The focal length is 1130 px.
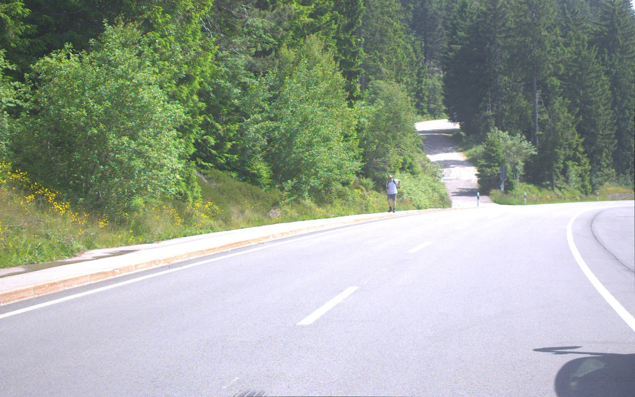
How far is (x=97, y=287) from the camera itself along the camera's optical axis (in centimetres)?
1572

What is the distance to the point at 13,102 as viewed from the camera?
2873 cm

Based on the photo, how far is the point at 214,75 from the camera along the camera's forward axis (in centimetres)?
4223

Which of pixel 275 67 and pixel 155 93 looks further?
pixel 275 67

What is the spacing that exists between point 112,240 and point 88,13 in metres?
12.2

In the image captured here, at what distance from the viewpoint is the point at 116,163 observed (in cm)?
2722

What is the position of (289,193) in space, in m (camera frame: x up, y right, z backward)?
(0.05, -1.04, -45.14)

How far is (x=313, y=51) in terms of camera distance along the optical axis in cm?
5258

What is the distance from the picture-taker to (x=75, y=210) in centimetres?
2459

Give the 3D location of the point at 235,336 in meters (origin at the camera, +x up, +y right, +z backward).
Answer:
(-1.35, -0.76, -10.84)

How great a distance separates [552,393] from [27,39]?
86.0 ft

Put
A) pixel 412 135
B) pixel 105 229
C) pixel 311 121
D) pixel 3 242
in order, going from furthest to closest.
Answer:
pixel 412 135 → pixel 311 121 → pixel 105 229 → pixel 3 242

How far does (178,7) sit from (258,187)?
9919mm

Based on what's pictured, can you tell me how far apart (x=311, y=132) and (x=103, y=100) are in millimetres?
21442

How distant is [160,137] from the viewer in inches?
1031

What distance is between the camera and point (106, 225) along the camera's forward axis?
2498cm

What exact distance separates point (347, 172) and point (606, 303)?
118 ft

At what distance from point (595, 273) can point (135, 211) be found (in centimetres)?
1292

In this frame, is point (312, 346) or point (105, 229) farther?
point (105, 229)

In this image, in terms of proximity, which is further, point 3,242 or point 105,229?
point 105,229

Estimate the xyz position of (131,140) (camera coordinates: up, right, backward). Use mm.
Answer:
(1229, -4237, -26108)

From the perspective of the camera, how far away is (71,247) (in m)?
21.8

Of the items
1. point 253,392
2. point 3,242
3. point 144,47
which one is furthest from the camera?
point 144,47
